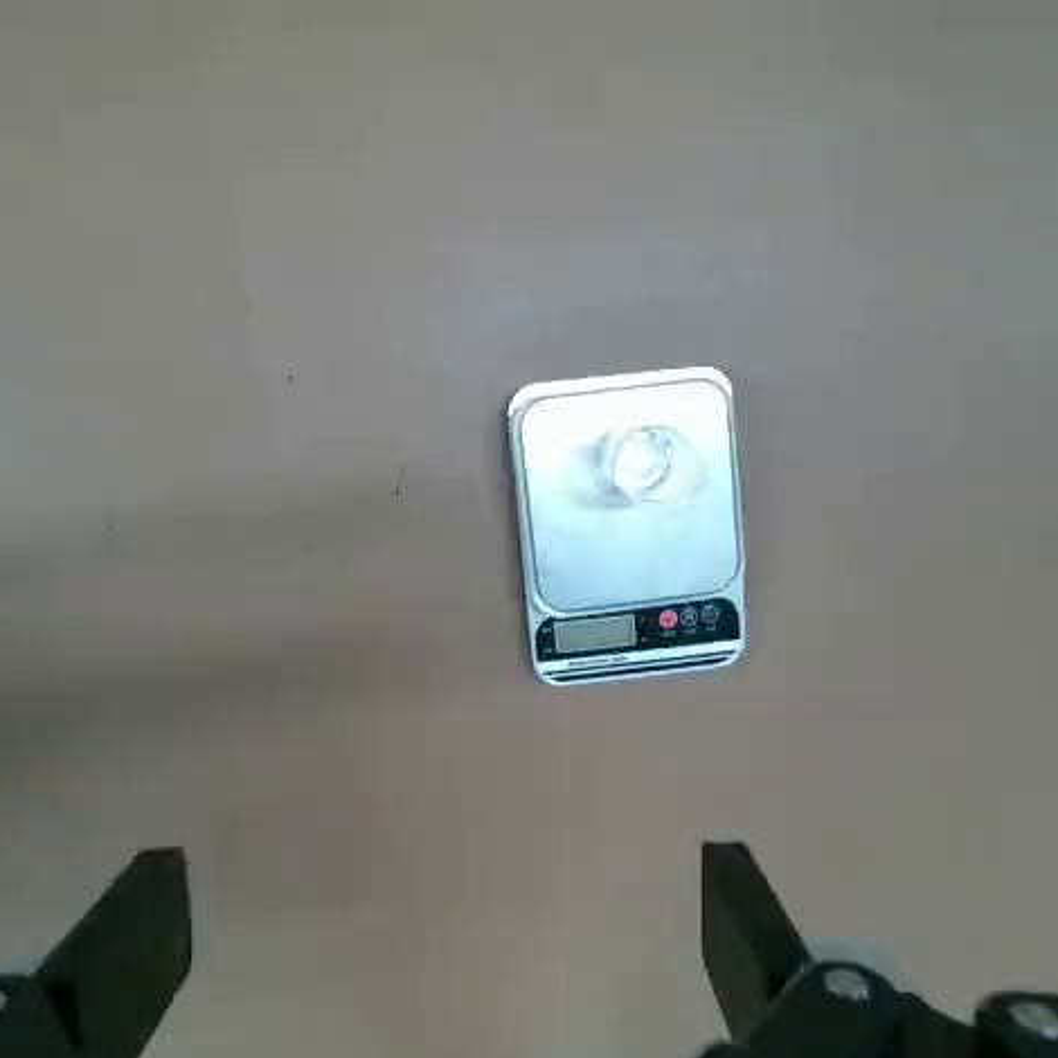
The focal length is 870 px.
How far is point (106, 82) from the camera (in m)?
0.533
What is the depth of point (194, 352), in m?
0.562
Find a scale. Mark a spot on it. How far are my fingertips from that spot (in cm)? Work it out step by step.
Where the fingertips would meet: pixel (452, 849), depth ≈ 15.6 cm
Scale: pixel (624, 460), depth ≈ 55.4 cm
Ahead = object depth - fingertip depth = 55.4 - 15.6 = 39.8 cm
Right of the fingertips ≈ 8.7 cm
Down from the fingertips ≈ -10.8 cm
Total distance = √(ahead² + right² + down²) = √(39.8² + 8.7² + (-10.8)²) = 42.1 cm
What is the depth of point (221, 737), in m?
0.603
